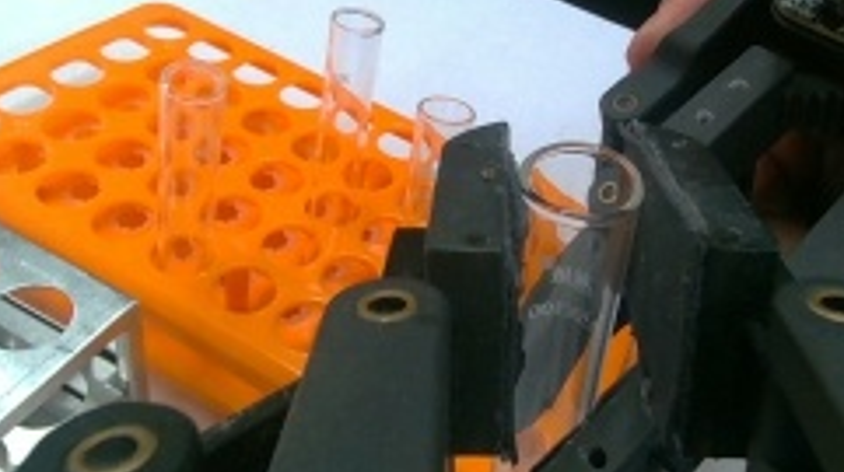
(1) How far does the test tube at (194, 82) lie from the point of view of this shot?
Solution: approximately 0.184 m
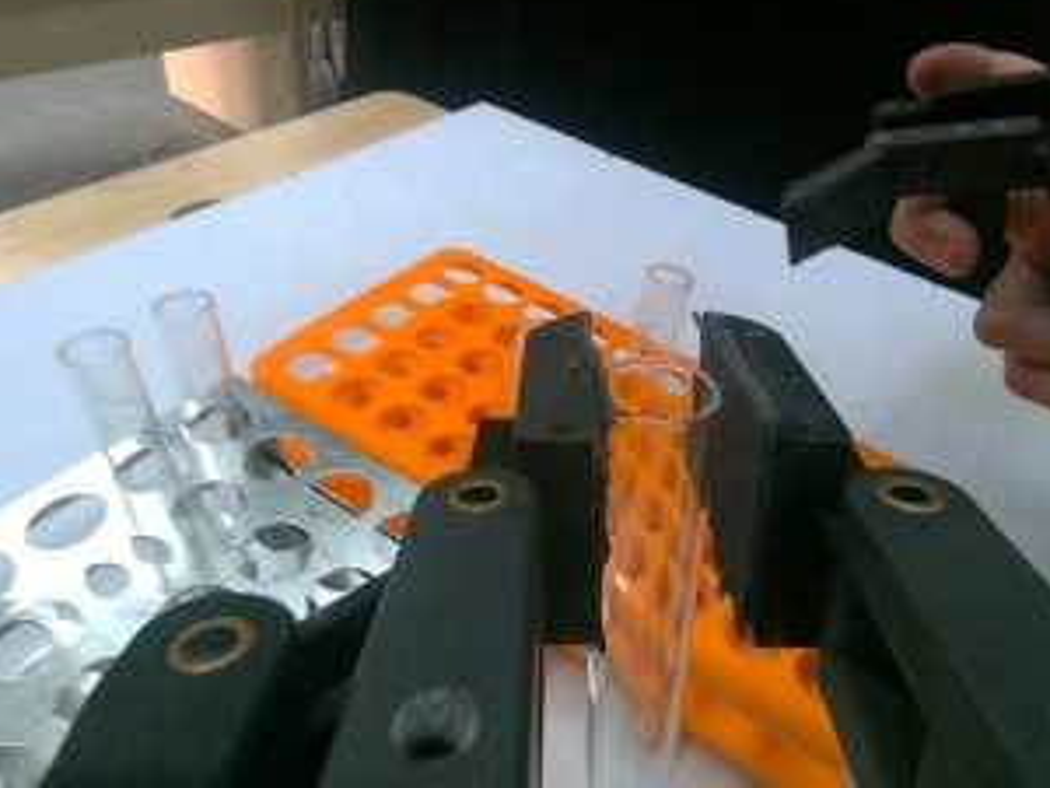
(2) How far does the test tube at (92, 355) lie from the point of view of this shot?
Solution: approximately 0.180 m
